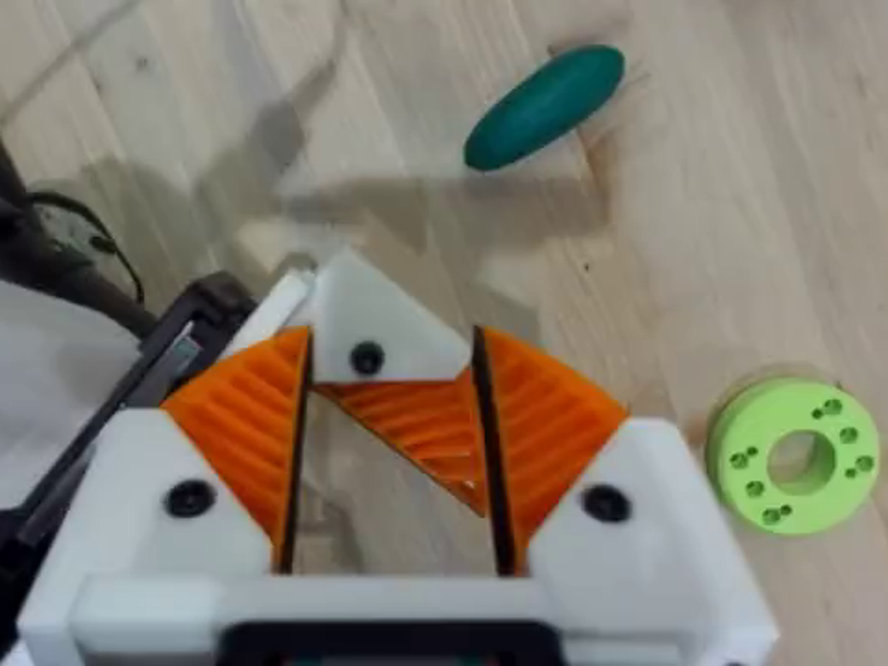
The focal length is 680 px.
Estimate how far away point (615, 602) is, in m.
0.102
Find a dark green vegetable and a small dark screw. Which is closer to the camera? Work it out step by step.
Dark green vegetable: pixel (568, 89), depth ≈ 33.1 cm
Small dark screw: pixel (189, 498), depth ≈ 12.1 cm
Compare the depths: 12.1 < 33.1
Closer to the camera: small dark screw
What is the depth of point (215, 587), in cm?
10.1
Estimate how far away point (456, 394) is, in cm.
21.4
